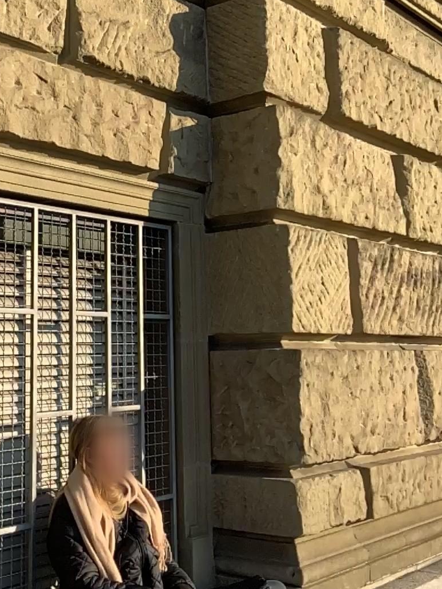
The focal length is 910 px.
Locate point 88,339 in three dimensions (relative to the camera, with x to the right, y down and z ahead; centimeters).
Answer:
(-52, 18, 354)

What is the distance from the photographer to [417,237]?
4625 mm

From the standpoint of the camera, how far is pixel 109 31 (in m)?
3.42

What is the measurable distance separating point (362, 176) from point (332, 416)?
1.13 metres

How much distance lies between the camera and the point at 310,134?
3882 millimetres

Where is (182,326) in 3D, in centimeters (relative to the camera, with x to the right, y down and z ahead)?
(-16, 13, 383)

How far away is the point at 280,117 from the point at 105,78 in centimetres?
77

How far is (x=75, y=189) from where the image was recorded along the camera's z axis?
331 centimetres

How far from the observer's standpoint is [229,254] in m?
3.85

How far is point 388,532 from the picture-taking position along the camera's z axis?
13.5 feet

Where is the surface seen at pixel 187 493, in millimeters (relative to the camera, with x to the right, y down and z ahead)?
(-144, 819, 3831)

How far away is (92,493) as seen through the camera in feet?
10.1

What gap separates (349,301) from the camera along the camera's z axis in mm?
4026

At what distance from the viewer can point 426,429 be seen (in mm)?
4541
